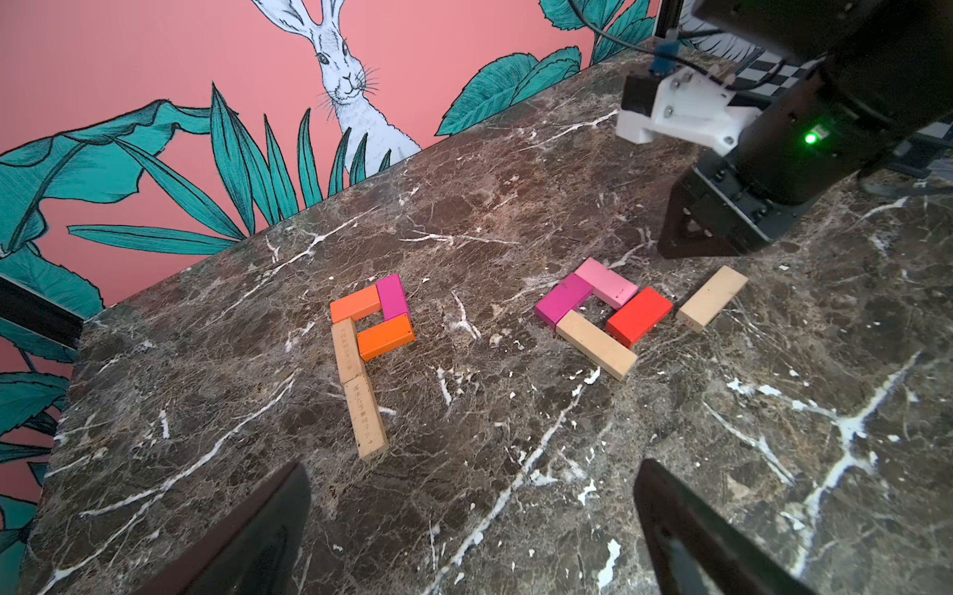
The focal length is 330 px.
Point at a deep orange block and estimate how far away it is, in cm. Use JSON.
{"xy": [392, 333], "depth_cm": 37.1}
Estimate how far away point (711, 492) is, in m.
0.256
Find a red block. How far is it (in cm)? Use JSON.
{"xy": [646, 308], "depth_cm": 33.5}
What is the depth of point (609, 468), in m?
0.276
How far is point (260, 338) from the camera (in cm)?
41.9
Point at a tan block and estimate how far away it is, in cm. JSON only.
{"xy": [603, 350], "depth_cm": 31.9}
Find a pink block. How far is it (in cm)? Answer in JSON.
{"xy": [567, 296], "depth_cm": 36.0}
